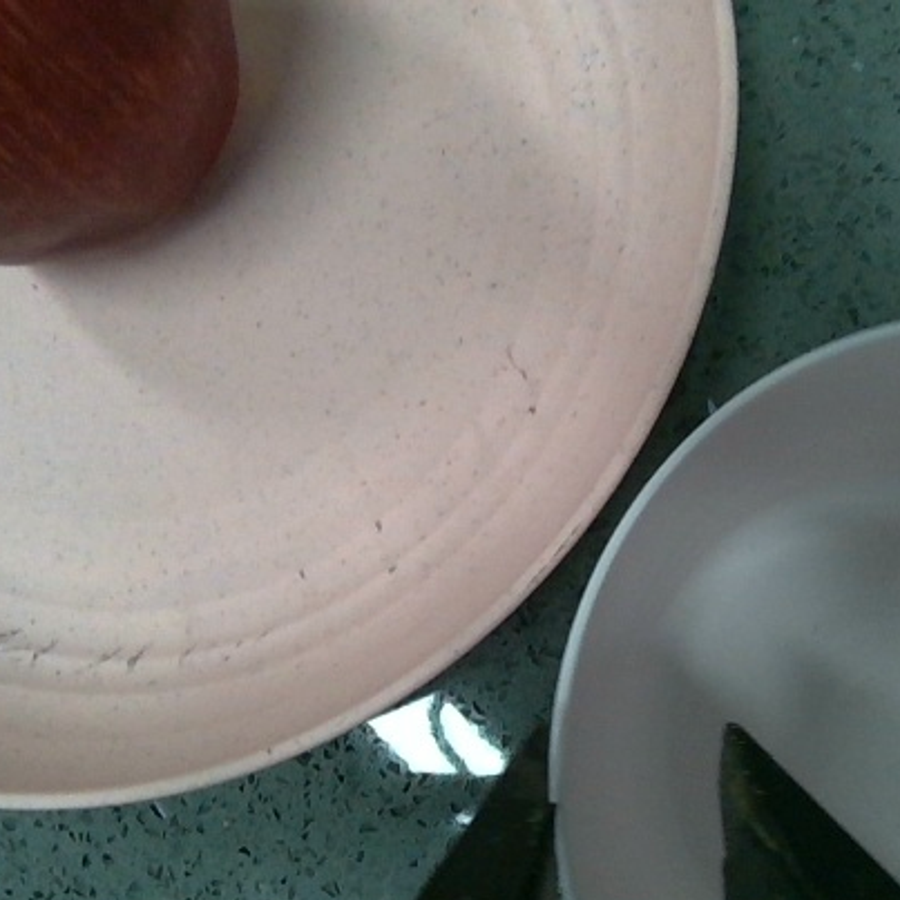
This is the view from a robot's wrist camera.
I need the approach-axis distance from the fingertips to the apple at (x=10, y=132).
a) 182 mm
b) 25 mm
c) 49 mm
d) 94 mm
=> c
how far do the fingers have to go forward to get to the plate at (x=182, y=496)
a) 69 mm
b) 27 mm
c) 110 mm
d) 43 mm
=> a
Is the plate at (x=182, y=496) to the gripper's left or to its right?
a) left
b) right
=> a
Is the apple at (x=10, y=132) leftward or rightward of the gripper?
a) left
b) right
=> a
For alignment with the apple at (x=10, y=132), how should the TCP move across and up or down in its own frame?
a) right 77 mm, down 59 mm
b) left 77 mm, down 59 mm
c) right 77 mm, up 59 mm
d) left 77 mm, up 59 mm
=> d
